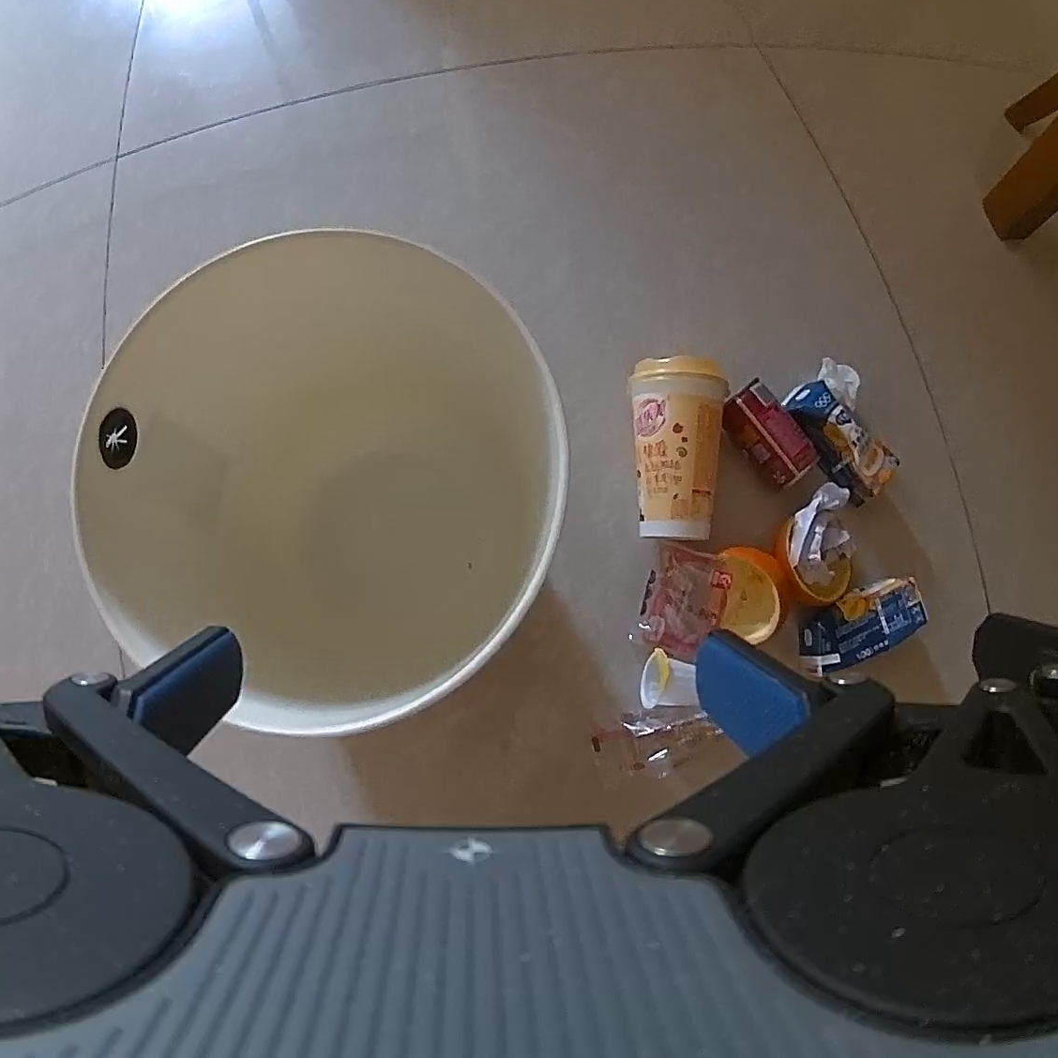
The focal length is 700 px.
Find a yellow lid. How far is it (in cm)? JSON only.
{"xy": [673, 365], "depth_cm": 52.1}
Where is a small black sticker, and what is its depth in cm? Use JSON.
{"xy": [115, 433], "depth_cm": 32.6}
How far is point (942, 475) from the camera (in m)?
0.540
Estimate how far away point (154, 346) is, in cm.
33.2
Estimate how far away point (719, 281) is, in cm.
58.4
